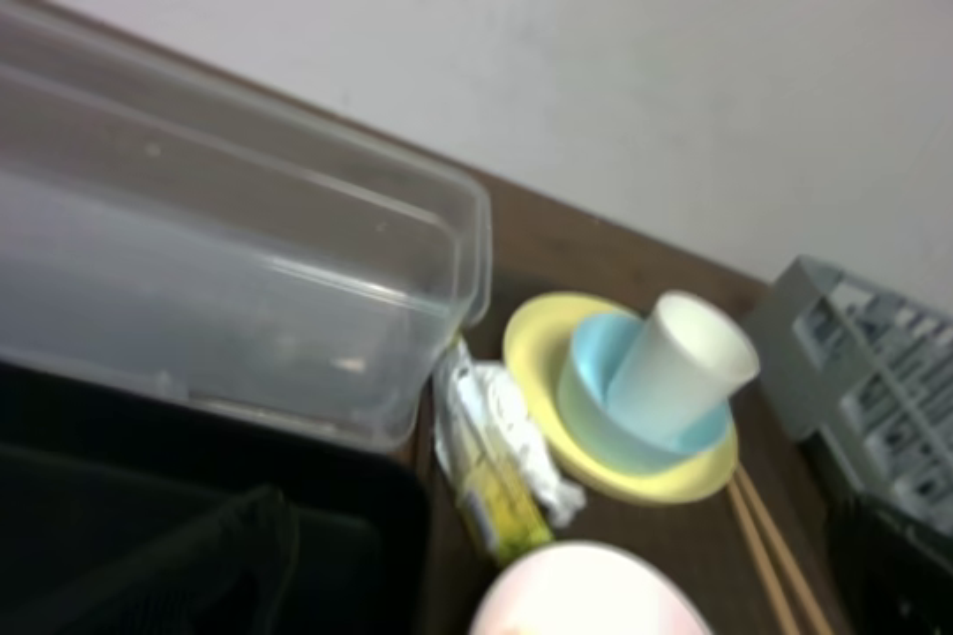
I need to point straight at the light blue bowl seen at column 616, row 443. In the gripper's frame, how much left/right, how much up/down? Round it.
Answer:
3 centimeters right; 15 centimeters down
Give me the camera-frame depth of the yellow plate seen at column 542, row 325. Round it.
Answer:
44 centimeters
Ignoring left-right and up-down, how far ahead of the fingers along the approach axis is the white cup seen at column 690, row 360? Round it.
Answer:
22 centimeters
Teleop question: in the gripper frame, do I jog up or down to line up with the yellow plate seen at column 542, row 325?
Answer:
down
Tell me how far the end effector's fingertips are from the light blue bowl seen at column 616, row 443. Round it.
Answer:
25 centimeters
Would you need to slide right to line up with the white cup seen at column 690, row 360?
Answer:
yes
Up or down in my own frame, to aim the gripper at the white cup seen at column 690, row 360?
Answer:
down
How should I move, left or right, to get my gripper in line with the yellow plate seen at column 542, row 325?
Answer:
left
